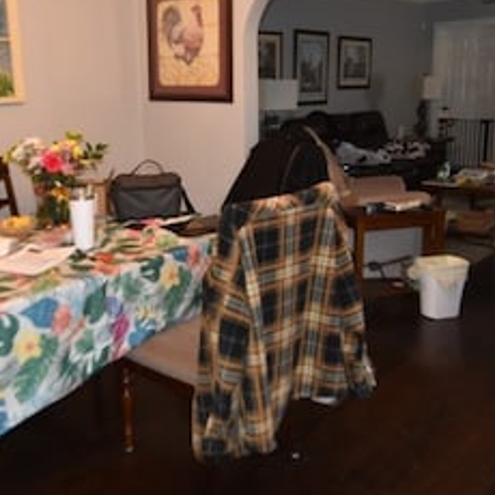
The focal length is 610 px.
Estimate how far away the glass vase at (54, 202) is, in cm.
232.6
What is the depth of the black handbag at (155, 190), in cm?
259.6
